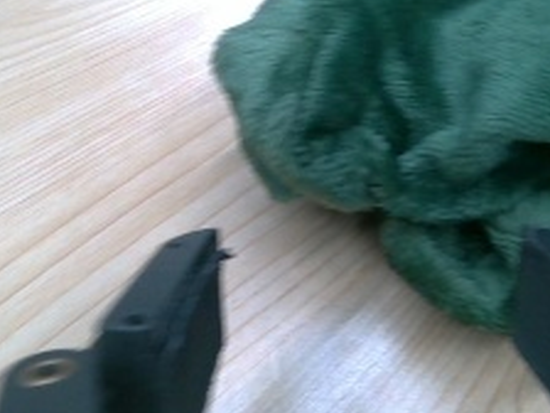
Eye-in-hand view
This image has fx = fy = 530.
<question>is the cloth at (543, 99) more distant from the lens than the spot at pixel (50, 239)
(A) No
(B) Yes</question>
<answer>A</answer>
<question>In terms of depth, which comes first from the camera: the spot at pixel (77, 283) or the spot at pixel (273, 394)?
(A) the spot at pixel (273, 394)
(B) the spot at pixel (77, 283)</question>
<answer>A</answer>
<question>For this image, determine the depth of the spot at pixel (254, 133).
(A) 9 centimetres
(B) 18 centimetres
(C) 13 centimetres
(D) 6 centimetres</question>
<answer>C</answer>
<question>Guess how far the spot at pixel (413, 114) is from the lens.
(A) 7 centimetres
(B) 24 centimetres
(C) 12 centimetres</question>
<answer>C</answer>
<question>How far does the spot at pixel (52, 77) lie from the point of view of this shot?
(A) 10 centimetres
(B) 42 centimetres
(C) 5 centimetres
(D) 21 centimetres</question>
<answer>D</answer>
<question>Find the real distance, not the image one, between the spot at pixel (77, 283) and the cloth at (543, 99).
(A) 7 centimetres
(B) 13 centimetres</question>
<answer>B</answer>
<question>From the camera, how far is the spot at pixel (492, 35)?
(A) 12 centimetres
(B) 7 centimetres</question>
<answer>A</answer>
